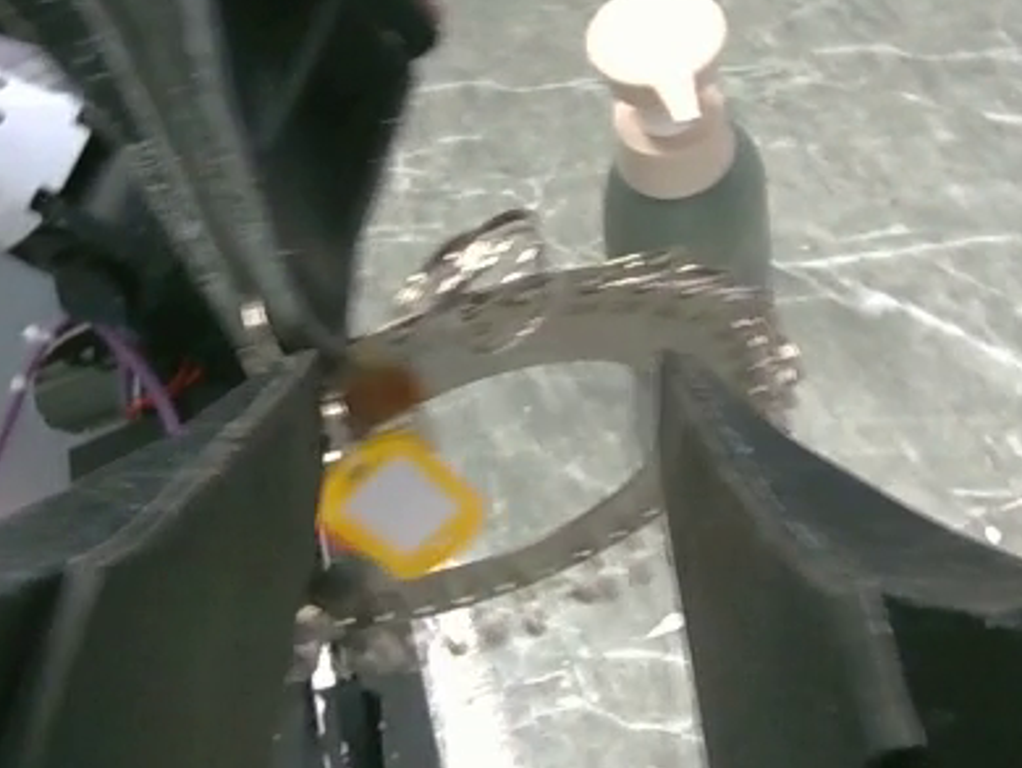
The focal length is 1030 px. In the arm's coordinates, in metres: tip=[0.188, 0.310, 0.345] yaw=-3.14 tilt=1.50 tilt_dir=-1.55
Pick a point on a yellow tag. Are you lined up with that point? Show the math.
Yellow tag: at (394, 501)
Spot straight below the gripper: (703, 764)
Offset right in the picture ≈ -0.027 m
Offset up in the picture ≈ -0.003 m
Picture right, in the arm's axes = (cos(yaw), sin(yaw)) = (cos(-3.14), sin(-3.14)) = (-1.000, -0.002)
Picture up, in the arm's axes = (-sin(yaw), cos(yaw)) = (0.002, -1.000)
Move = offset right × picture right + offset up × picture up = -0.027 × (-1.000, -0.002) + (-0.003) × (0.002, -1.000) = (0.027, 0.003) m
Target = tip + move = (0.188, 0.310) + (0.027, 0.003) = (0.215, 0.313) m
Distance to move = √(0.027² + 0.003²) = 0.027 m
Lined up (within 0.02 m)? 0.027 ≥ 0.02, so no
